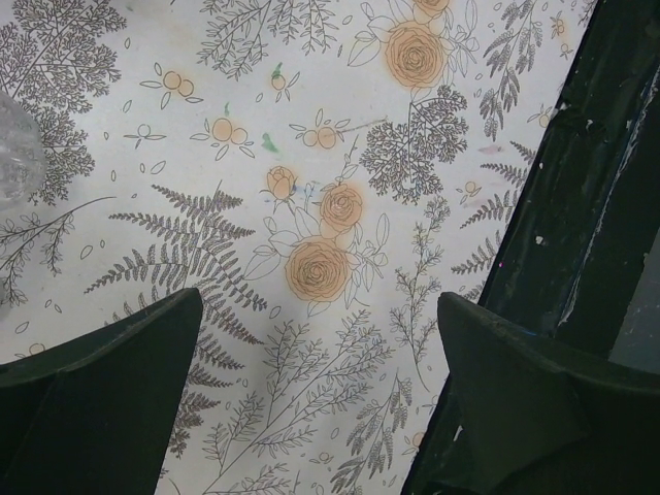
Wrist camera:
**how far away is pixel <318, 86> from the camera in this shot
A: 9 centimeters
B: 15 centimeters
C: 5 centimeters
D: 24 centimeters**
D

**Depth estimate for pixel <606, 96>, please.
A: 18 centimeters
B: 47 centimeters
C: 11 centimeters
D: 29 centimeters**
D

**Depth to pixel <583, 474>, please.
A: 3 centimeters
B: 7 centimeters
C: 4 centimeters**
B

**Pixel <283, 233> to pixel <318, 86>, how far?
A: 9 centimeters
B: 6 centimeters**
A

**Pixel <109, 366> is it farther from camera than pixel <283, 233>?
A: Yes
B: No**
B

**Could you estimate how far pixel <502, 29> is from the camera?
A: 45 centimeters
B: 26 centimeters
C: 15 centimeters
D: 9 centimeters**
B

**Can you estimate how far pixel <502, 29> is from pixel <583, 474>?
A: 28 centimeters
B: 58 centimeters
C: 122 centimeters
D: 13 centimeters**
A

